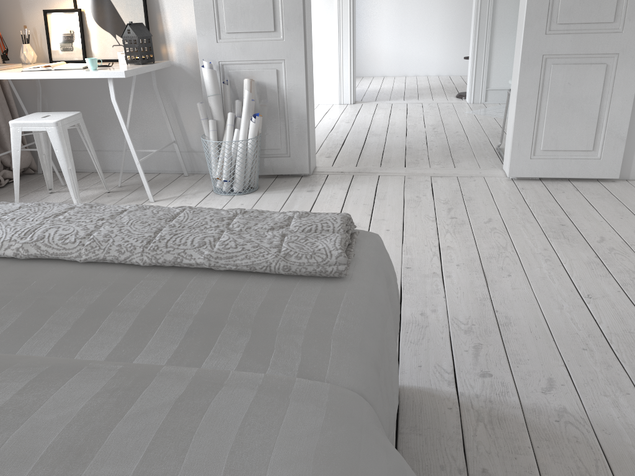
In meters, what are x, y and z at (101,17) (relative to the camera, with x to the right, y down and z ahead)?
(-1.39, -1.41, 3.55)

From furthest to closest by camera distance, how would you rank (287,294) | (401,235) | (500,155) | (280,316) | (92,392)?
(500,155) > (401,235) > (287,294) > (280,316) > (92,392)

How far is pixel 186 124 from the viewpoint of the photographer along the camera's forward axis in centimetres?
381

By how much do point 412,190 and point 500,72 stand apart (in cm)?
350

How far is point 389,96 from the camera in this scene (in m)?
7.05

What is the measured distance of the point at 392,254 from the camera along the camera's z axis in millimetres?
2549

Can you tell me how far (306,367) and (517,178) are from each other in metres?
3.07

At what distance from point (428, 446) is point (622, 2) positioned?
286 centimetres

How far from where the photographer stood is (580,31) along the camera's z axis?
316 centimetres

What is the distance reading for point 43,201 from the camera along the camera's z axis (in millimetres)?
3443

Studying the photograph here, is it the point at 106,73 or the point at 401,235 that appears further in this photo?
the point at 106,73

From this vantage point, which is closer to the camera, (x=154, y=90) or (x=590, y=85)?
(x=590, y=85)

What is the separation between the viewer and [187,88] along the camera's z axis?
371 centimetres

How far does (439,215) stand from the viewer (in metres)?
2.99

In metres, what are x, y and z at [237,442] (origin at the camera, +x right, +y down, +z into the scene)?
(-0.10, 0.26, 0.69)

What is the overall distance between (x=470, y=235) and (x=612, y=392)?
48.1 inches

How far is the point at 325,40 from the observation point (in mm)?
6344

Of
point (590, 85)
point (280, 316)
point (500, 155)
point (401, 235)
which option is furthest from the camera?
point (500, 155)

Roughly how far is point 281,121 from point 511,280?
1946 millimetres

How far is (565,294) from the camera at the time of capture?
84.7 inches

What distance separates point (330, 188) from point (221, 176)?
690mm

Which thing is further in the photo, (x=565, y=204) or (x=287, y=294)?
(x=565, y=204)

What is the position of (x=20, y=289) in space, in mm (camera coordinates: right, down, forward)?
(-593, 106, 1099)
